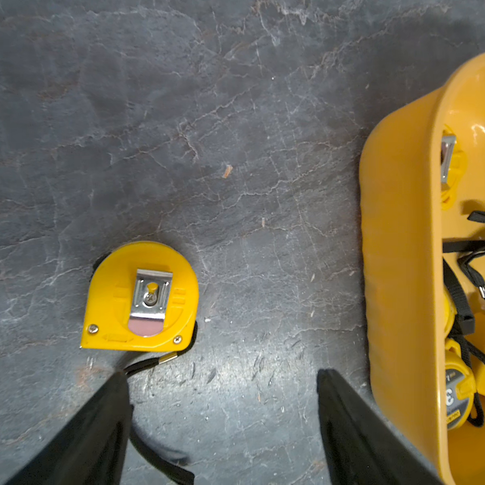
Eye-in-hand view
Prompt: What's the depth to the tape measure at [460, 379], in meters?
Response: roughly 0.192 meters

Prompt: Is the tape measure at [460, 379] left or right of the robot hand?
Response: right

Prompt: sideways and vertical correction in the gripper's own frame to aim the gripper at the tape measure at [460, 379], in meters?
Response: right by 0.170 meters; down by 0.084 meters

